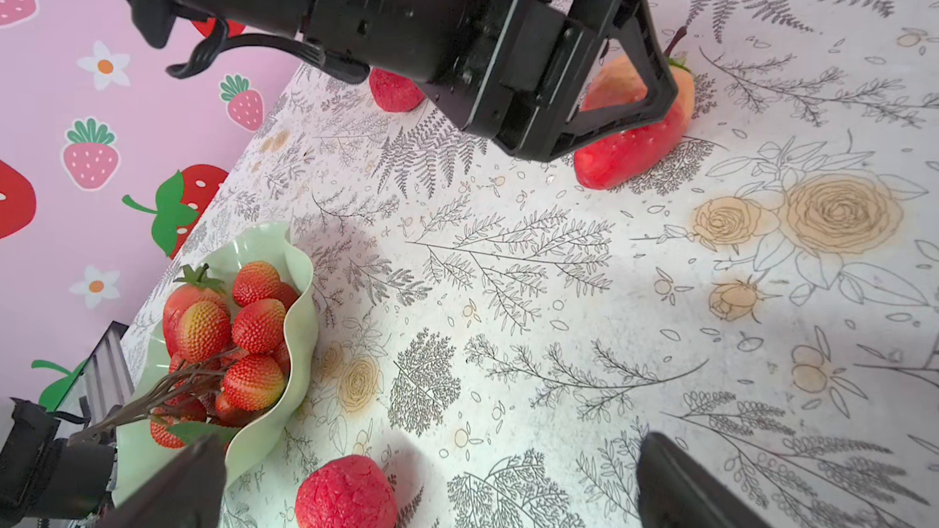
hey, quick one: if someone slid the bowl seen at (303, 269) over to the round fruit seen at (347, 517), would it be getting closer to the camera or farther from it?
Answer: Closer.
On the screen, which way vertically is the bowl seen at (303, 269) from the round fruit seen at (347, 517)? Up or down?
Answer: Up.
moving the gripper right: does that increase its distance from the bowl seen at (303, 269)? Return a boolean.
Answer: True
Seen in this image, does the gripper lie right or left of the round fruit seen at (347, 517)?
Answer: Right.
